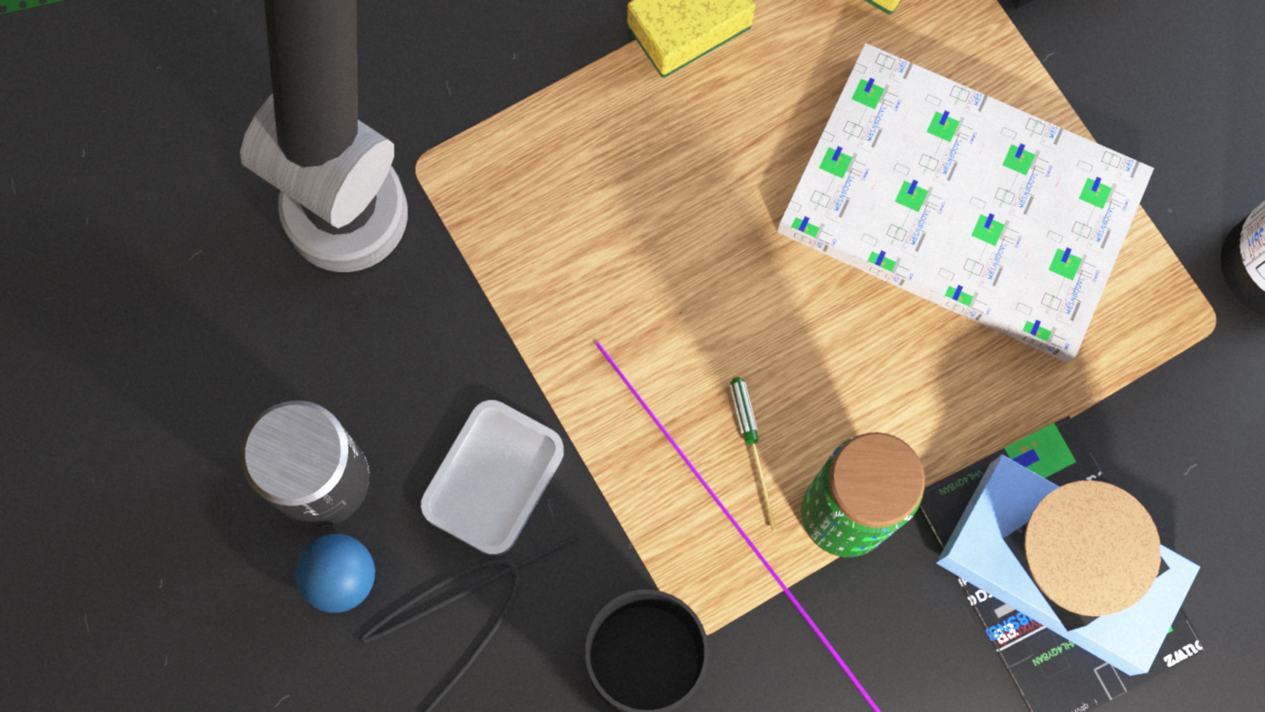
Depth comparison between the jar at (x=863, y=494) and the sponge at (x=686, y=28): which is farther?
the sponge

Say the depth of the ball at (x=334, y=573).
about 1.13 meters

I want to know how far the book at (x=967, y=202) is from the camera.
about 1.24 meters

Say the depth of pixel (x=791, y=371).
about 1.23 meters

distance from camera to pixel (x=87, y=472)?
about 1.20 meters

